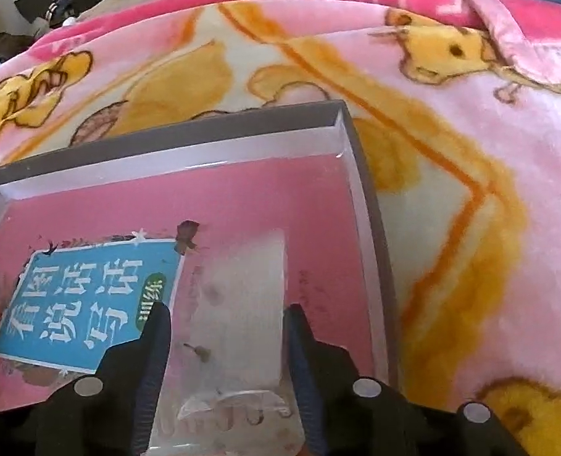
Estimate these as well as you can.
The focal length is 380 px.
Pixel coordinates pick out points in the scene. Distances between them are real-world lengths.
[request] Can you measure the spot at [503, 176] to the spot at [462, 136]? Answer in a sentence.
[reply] The real-world distance between the spot at [503, 176] and the spot at [462, 136] is approximately 4.3 cm.
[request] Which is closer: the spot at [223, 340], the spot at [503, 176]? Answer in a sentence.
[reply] Weighing the spot at [223, 340] against the spot at [503, 176] for camera distance, the nearer is the spot at [223, 340].
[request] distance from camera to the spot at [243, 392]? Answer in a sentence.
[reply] Looking through the camera, the spot at [243, 392] is about 11.8 cm away.
